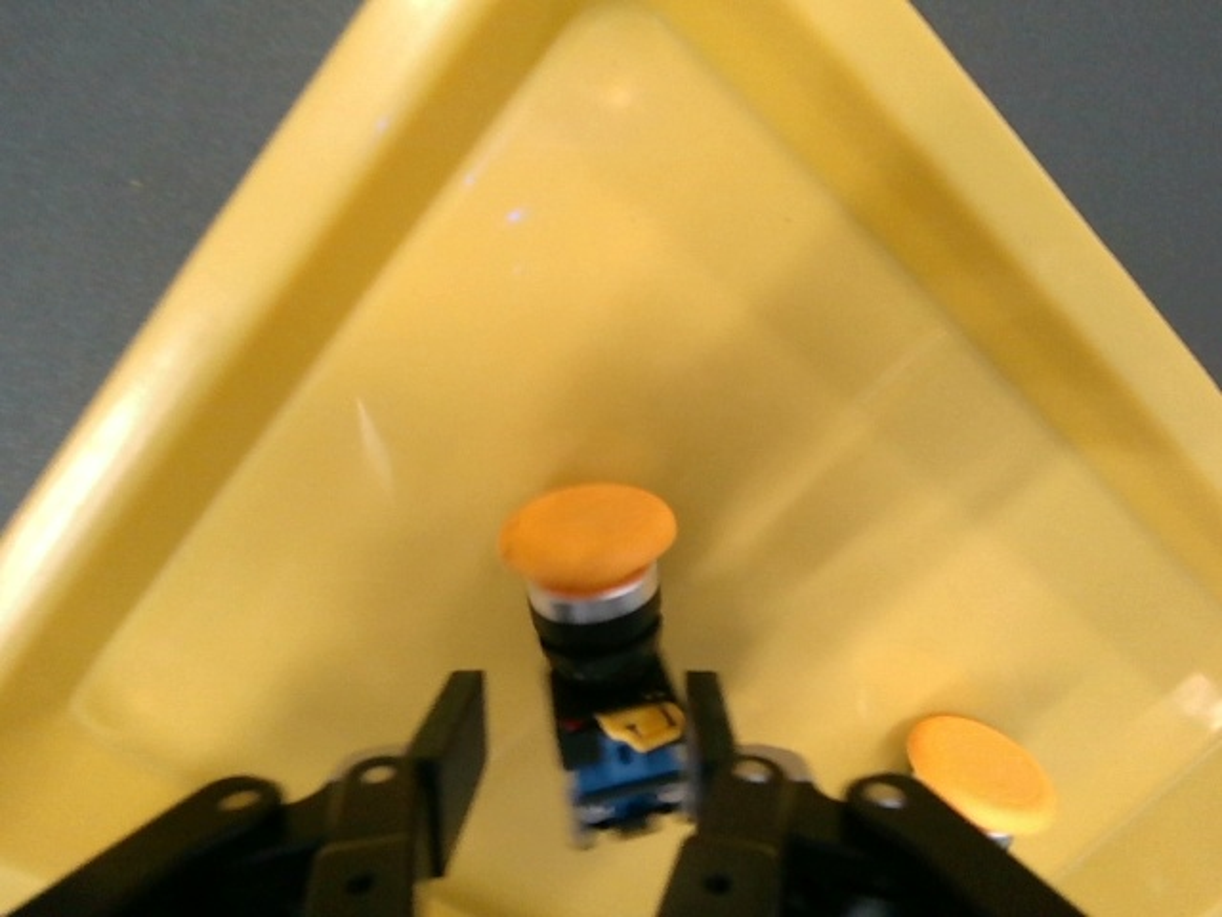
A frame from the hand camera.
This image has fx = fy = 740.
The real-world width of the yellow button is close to 3.6 centimeters.
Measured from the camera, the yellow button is 14.4 centimeters away.
